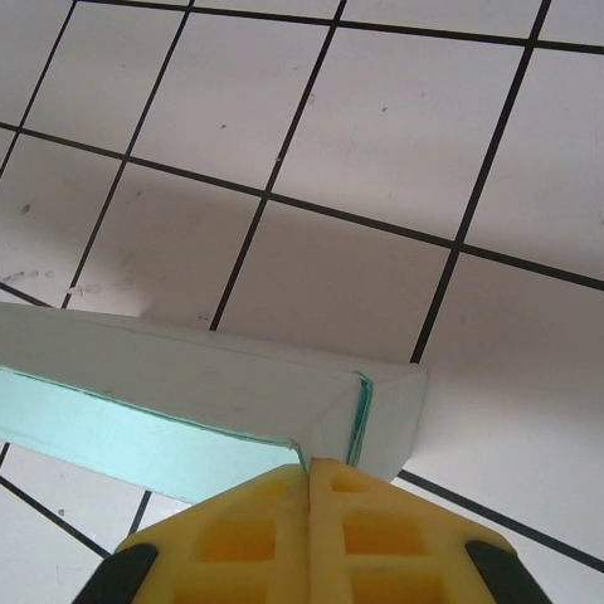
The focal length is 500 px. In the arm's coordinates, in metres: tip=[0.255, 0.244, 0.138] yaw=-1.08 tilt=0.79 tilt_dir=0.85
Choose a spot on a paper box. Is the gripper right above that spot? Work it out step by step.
Paper box: at (180, 412)
Going straight down, the gripper lands at: (400, 464)
Error right in the picture ≈ -0.022 m
Error up in the picture ≈ 0.014 m
Picture right, in the arm's axes = (cos(yaw), sin(yaw)) = (cos(-1.08), sin(-1.08)) = (0.471, -0.882)
Picture up, in the arm's axes = (-sin(yaw), cos(yaw)) = (0.882, 0.471)
Move = error right × picture right + error up × picture up = -0.022 × (0.471, -0.882) + 0.014 × (0.882, 0.471) = (0.002, 0.026) m
Target = tip + move = (0.255, 0.244) + (0.002, 0.026) = (0.257, 0.270) m
Length of the move = √(0.002² + 0.026²) = 0.026 m
Lined up (within 0.02 m)? 0.026 ≥ 0.02, so no
